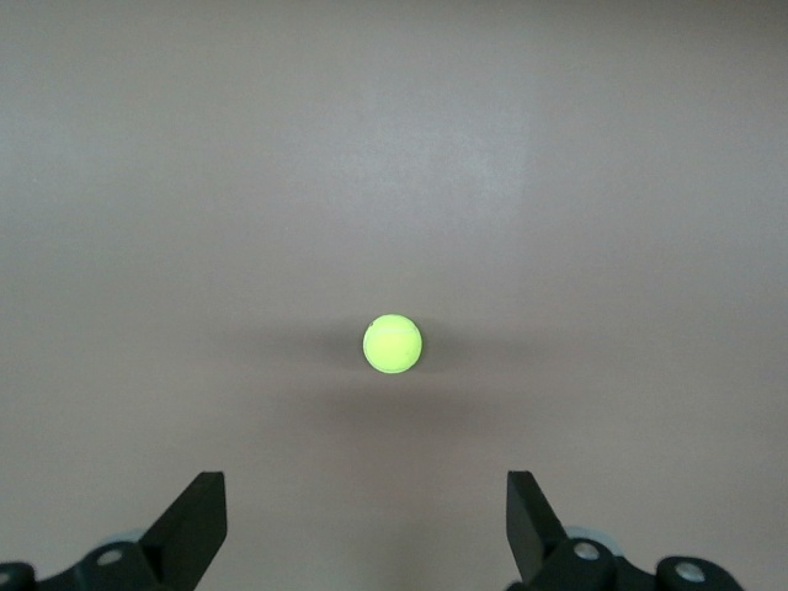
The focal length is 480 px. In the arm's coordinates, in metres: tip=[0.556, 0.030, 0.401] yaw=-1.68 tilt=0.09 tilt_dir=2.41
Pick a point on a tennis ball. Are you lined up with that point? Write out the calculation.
Tennis ball: at (392, 337)
Where the gripper would land: (406, 299)
Offset right in the image ≈ -0.010 m
Offset up in the image ≈ -0.018 m
Image right, in the arm's axes = (cos(yaw), sin(yaw)) = (cos(-1.68), sin(-1.68)) = (-0.109, -0.994)
Image up, in the arm's axes = (-sin(yaw), cos(yaw)) = (0.994, -0.109)
Move = offset right * image right + offset up * image up = -0.010 * (-0.109, -0.994) + (-0.018) * (0.994, -0.109) = (-0.017, 0.012) m
Goal = tip + move = (0.556, 0.030) + (-0.017, 0.012) = (0.539, 0.042) m
Distance to move = sqrt((-0.017)^2 + 0.012^2) = 0.021 m
Lined up (within 0.02 m)? 0.021 >= 0.02, so no
